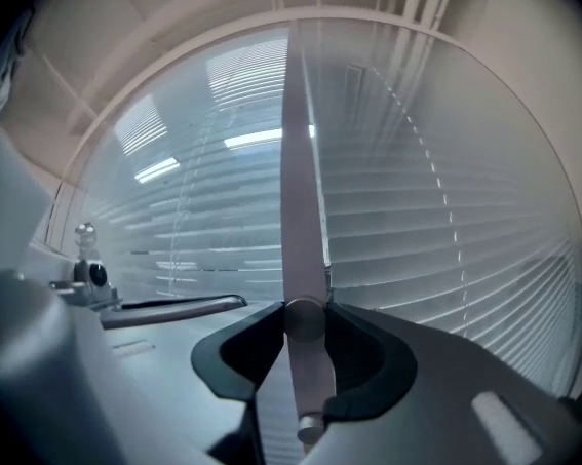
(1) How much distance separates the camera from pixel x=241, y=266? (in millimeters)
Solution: about 162 mm
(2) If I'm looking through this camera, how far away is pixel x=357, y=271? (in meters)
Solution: about 0.135 m
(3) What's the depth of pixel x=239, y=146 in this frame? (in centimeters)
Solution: about 20.4 cm
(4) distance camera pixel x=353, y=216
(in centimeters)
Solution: about 14.8 cm
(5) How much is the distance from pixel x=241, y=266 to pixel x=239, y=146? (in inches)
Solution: about 6.6 in
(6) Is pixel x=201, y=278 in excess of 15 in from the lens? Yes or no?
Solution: no
